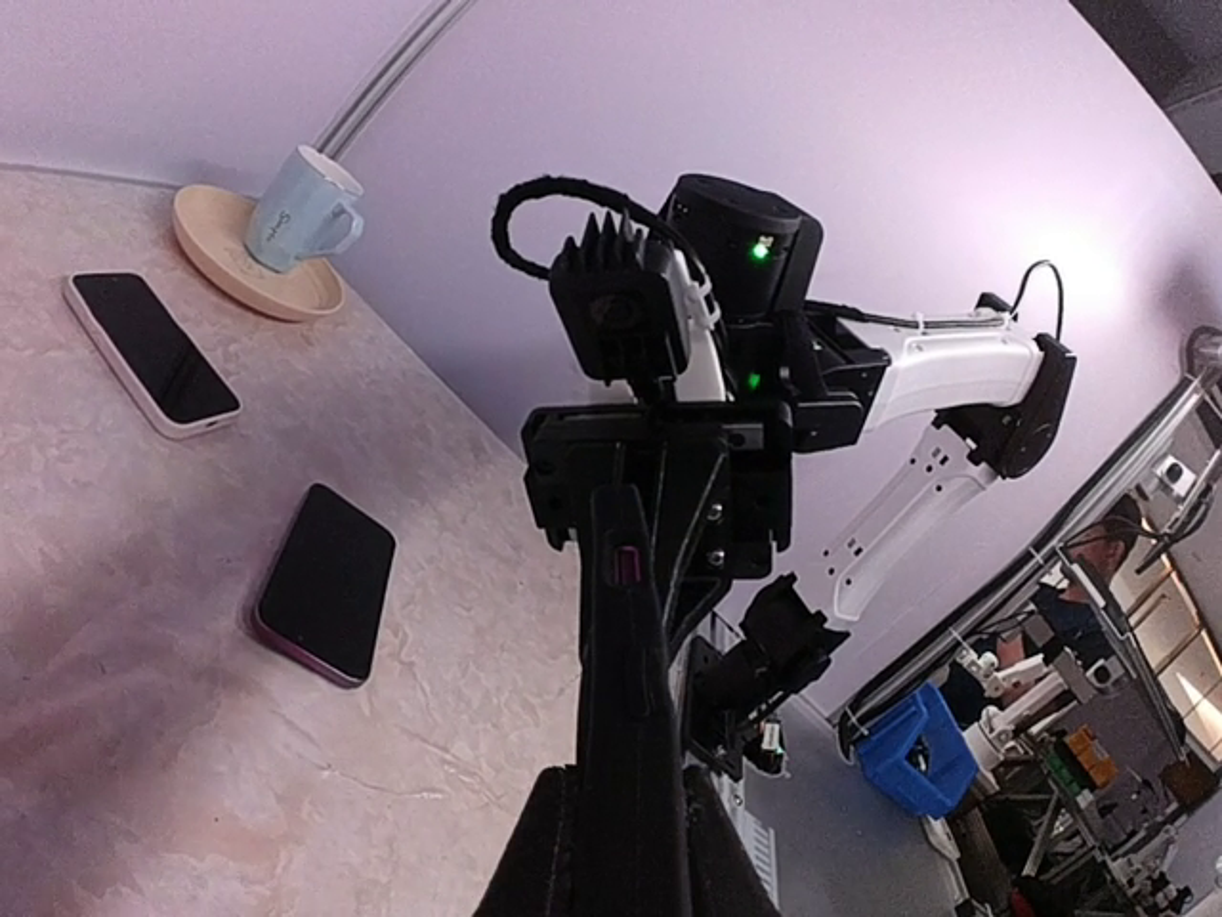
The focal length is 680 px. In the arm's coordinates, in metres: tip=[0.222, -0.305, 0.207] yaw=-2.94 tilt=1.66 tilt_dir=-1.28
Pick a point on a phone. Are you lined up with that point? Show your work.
Phone: pixel (163, 371)
Spot straight below the gripper: below the picture
Offset right in the picture: about -0.221 m
Offset up in the picture: about 0.284 m
Picture right, in the arm's axes = (cos(yaw), sin(yaw)) = (cos(-2.94), sin(-2.94)) = (-0.980, -0.200)
Picture up, in the arm's axes = (-sin(yaw), cos(yaw)) = (0.200, -0.980)
Move = offset right * picture right + offset up * picture up = -0.221 * (-0.980, -0.200) + 0.284 * (0.200, -0.980) = (0.273, -0.234) m
Goal = tip + move = (0.222, -0.305) + (0.273, -0.234) = (0.495, -0.539) m
Distance to move = sqrt(0.273^2 + (-0.234)^2) = 0.360 m
Lined up (within 0.02 m)? 0.360 >= 0.02, so no
